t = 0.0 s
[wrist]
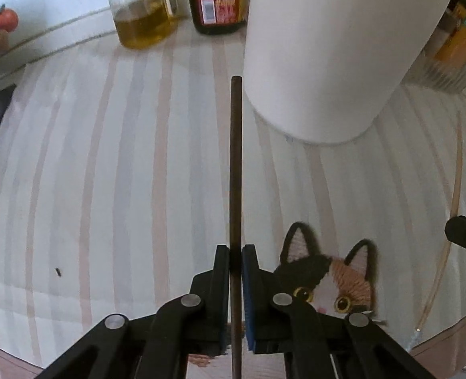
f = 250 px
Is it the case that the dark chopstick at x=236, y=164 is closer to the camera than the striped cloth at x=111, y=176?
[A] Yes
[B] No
[A]
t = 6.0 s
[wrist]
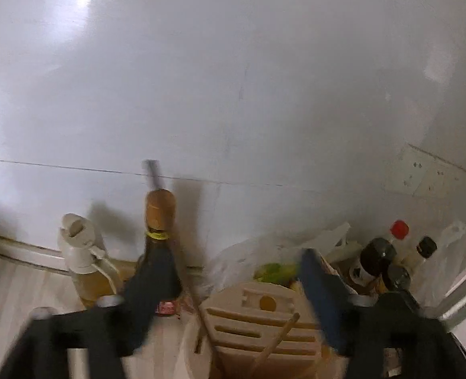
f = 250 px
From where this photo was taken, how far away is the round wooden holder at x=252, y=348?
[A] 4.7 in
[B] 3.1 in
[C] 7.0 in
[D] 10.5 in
[C]
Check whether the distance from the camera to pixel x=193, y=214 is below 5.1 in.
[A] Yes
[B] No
[B]
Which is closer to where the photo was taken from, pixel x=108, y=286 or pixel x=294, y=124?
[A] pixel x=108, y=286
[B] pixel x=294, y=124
[B]
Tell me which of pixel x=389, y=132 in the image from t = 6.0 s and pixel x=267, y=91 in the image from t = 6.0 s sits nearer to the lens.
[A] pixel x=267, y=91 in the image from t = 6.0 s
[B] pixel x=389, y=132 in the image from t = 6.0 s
[A]
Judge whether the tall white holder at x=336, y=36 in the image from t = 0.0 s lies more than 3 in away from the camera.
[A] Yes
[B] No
[A]
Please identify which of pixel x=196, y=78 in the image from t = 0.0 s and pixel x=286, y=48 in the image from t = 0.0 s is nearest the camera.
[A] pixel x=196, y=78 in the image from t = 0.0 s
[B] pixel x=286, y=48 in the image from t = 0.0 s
[B]
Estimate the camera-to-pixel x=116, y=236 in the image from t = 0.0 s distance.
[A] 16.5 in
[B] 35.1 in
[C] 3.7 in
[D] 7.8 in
[D]
